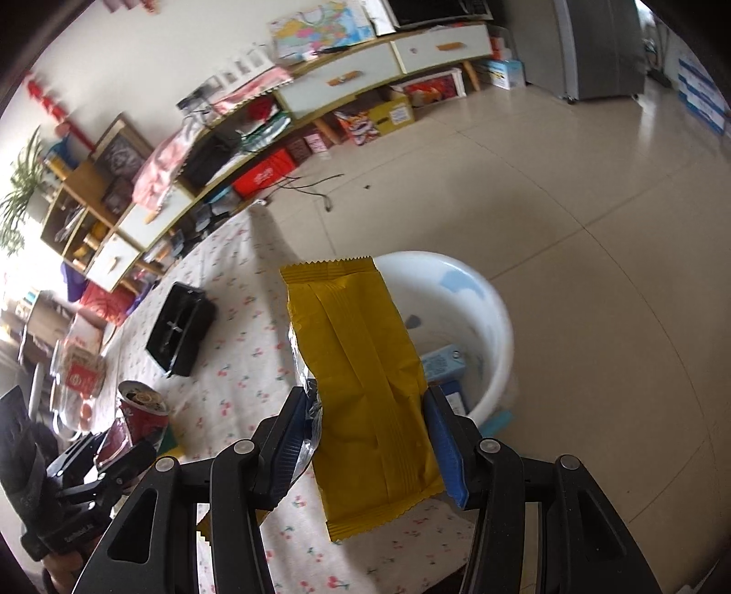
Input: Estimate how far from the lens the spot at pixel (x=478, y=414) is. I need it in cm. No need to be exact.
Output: About 18 cm.
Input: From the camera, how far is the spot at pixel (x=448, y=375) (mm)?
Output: About 336 mm.
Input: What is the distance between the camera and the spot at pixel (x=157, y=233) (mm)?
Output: About 993 mm.
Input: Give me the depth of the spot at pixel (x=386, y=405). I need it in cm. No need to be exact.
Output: About 11 cm.
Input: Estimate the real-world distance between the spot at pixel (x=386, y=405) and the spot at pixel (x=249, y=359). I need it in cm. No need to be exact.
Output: About 21 cm.
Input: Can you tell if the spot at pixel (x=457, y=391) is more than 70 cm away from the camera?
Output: Nope.
